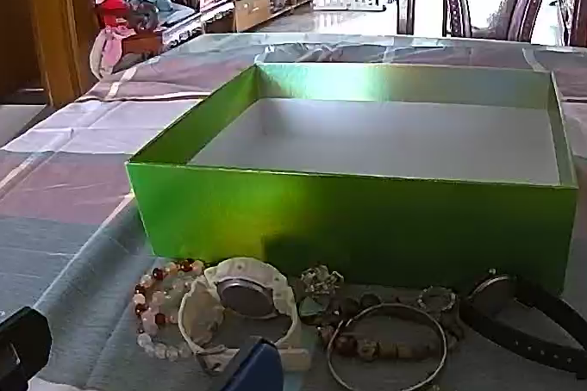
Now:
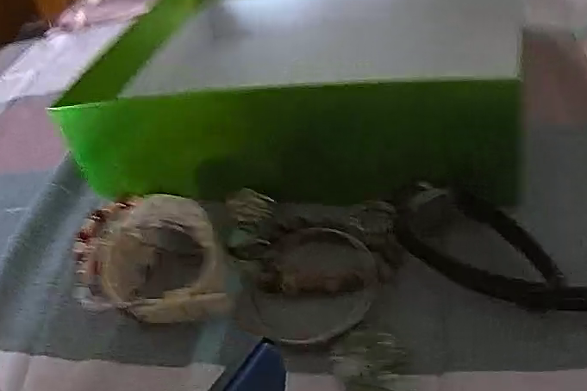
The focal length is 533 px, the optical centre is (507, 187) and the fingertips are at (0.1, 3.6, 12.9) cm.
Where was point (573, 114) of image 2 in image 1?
out of view
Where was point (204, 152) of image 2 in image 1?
[273, 226]
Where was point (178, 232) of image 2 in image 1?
[258, 294]
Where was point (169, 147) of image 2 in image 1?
[237, 218]
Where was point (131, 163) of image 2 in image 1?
[196, 228]
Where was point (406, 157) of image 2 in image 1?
[463, 250]
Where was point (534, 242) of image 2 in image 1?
[581, 319]
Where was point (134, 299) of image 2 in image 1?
[207, 348]
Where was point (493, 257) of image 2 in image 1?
[545, 332]
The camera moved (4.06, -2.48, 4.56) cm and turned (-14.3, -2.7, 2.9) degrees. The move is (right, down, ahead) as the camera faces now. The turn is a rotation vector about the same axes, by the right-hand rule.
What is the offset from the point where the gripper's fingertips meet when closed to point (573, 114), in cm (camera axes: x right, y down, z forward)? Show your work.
Same point in image 1: out of view, so can't triangulate
Depth ≈ 32.0 cm
Right of the camera = (x - centre x) × depth / focal length = (573 - 507) × 32.0 / 533 = 4.0 cm
Down from the camera = (y - centre y) × depth / focal length = (114 - 187) × 32.0 / 533 = -4.4 cm
From the fingertips = (right, down, depth) - fingertips = (4.0, -4.4, 32.0) - (0.1, 3.6, 12.9) = (3.9, -8.0, 19.1) cm
Between the fingers? no
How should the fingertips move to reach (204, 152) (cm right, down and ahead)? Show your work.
Same point in image 1: (273, 226)
Lens distortion: too large to triangulate
Depth ≈ 24.1 cm
Right of the camera ≈ -15.5 cm
Down from the camera ≈ -1.8 cm
From the fingertips = (right, down, depth) - fingertips = (-15.5, -1.8, 24.1) - (0.1, 3.6, 12.9) = (-15.6, -5.4, 11.2) cm
Between the fingers? no
